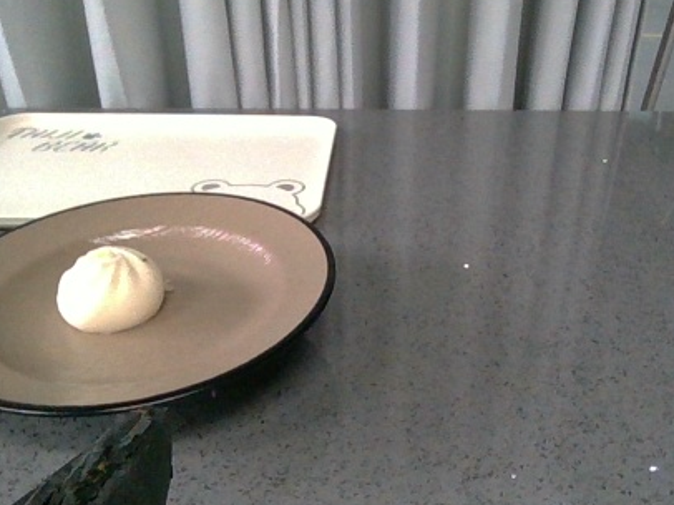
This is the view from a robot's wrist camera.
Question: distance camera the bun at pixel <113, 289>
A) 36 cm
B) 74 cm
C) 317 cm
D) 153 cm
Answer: A) 36 cm

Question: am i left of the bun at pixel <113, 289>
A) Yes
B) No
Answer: B) No

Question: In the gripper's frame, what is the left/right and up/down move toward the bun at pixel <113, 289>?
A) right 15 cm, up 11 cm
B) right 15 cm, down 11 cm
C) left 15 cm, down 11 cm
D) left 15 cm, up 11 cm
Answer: C) left 15 cm, down 11 cm

